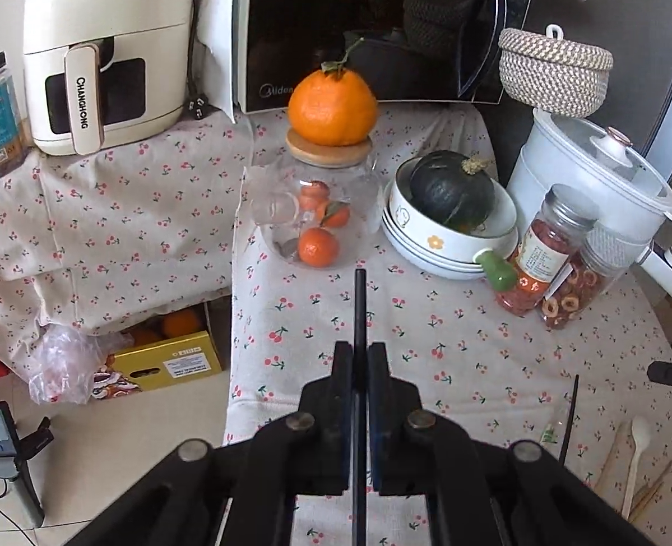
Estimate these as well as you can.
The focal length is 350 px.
Q: Which one's further back, the air fryer at [105, 42] or the point at [612, 92]?
A: The point at [612, 92]
Q: I'd like the distance from the camera to the point at [280, 404]. In inches, please.
A: 10.3 inches
Q: 36 inches — is the point at [598, 23] closer than that to the camera? Return a boolean.
A: True
Q: Distance, the point at [278, 374] to the air fryer at [105, 42], in inches?
A: 15.0 inches
